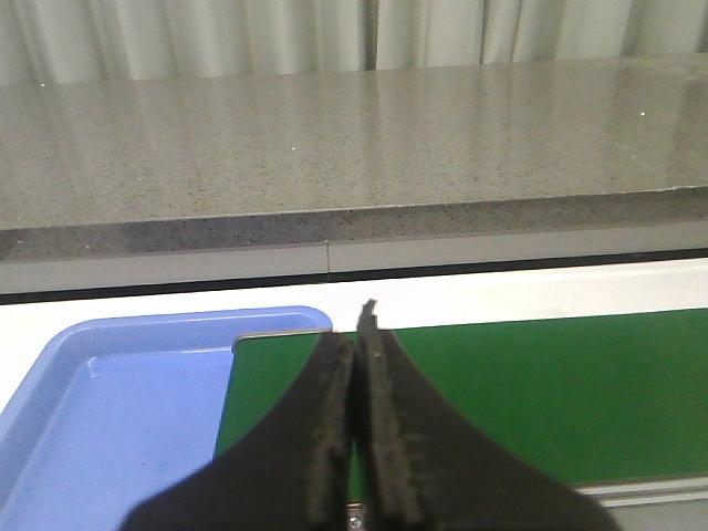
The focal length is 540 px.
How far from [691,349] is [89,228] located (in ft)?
1.836

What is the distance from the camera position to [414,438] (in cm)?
7.3

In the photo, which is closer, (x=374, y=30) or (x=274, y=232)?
(x=274, y=232)

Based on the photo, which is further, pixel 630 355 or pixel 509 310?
pixel 509 310

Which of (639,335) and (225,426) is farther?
(639,335)

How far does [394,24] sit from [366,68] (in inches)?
4.02

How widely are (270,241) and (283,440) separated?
525mm

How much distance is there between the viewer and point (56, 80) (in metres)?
1.115

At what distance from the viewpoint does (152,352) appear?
525 mm

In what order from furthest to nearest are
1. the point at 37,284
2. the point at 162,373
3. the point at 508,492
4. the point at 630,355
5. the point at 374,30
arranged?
the point at 374,30 > the point at 37,284 > the point at 162,373 > the point at 630,355 > the point at 508,492

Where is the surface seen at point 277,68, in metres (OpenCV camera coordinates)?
(-0.164, -0.364, 1.147)

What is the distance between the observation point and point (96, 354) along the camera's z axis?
0.521 metres

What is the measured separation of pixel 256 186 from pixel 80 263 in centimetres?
20.8

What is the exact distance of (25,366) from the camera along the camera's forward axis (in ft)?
1.703

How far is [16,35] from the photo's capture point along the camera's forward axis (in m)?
1.099

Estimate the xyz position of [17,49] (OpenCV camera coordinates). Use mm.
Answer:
(-688, -390, 1113)

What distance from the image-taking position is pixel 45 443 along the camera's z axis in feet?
1.443

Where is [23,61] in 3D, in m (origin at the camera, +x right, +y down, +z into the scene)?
(-0.684, -0.371, 1.129)

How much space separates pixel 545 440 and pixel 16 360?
483 mm

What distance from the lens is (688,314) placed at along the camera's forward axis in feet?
1.427

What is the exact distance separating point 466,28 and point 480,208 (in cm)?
66.7

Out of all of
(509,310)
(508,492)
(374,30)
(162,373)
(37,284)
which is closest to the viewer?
(508,492)

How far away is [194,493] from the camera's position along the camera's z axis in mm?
62
